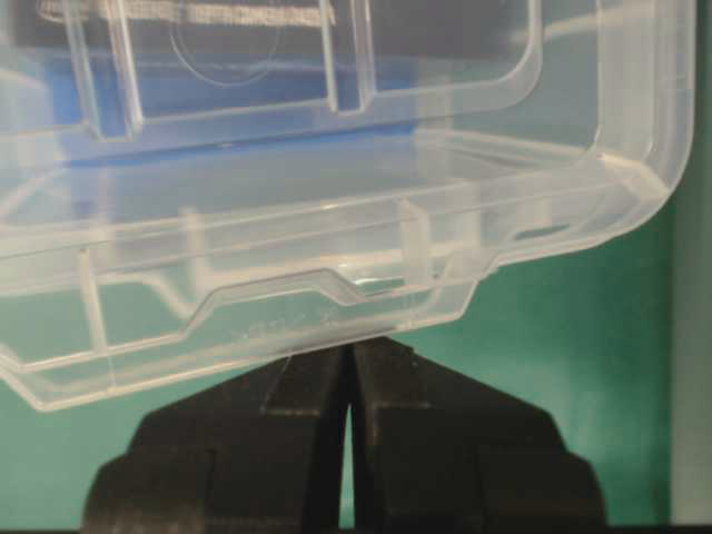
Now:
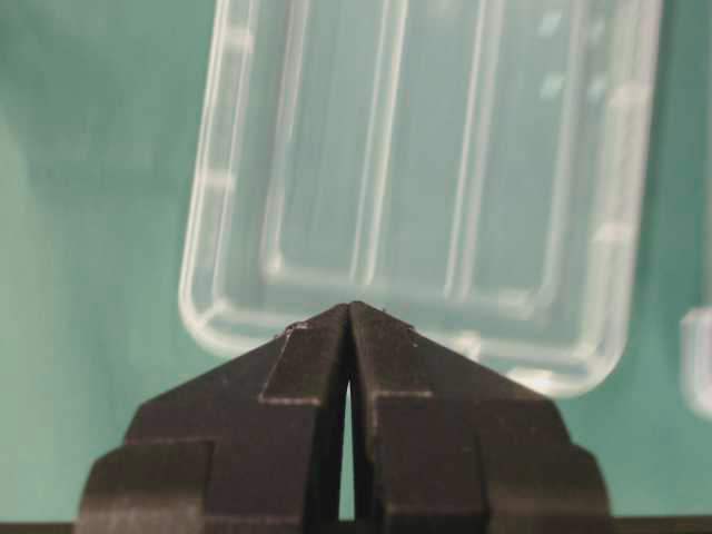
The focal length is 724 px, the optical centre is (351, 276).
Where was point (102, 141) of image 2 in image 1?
out of view
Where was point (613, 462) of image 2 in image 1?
out of view
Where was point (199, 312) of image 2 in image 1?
out of view
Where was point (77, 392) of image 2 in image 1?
out of view
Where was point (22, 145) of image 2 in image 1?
out of view
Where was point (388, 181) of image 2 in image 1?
out of view
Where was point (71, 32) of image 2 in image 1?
out of view
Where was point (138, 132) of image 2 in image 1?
out of view
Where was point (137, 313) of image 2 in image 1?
out of view
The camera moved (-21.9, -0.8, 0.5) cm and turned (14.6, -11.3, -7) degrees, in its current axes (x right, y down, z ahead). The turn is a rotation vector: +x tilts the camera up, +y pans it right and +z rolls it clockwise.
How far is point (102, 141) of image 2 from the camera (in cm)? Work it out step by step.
In image 1: out of view, so can't triangulate
Estimated depth ≈ 31.6 cm
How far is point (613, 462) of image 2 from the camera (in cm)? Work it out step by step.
In image 1: out of view, so can't triangulate
Estimated depth ≈ 32.7 cm
